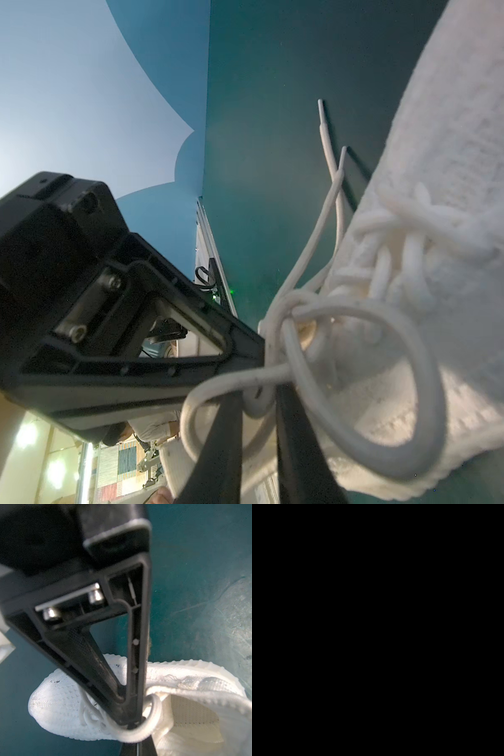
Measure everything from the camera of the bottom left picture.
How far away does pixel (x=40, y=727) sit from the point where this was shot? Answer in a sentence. I'd estimate 20.7 cm.
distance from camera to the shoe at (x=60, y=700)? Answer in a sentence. I'd estimate 17.1 cm.
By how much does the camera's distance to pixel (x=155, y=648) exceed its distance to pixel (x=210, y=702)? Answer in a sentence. Pixel (x=155, y=648) is farther by 10.2 cm.
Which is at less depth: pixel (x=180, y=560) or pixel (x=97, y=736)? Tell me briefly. pixel (x=97, y=736)
